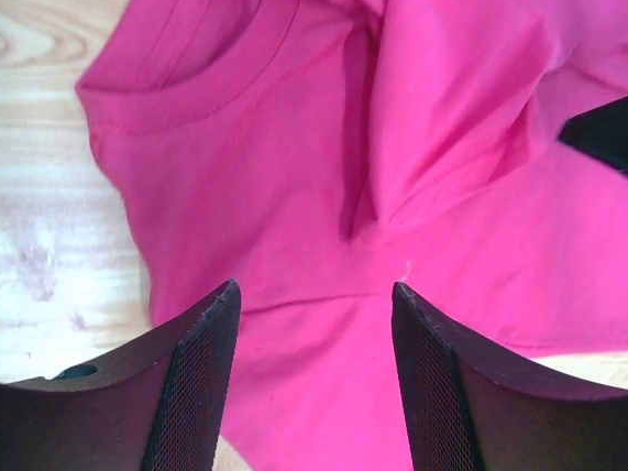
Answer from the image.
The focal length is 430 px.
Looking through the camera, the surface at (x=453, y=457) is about 3.2in away.
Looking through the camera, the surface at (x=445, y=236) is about 10.6in away.
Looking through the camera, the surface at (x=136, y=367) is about 3.1in away.
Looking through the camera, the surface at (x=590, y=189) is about 12.2in away.
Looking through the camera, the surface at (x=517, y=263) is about 11.6in away.
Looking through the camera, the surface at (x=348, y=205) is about 9.5in away.
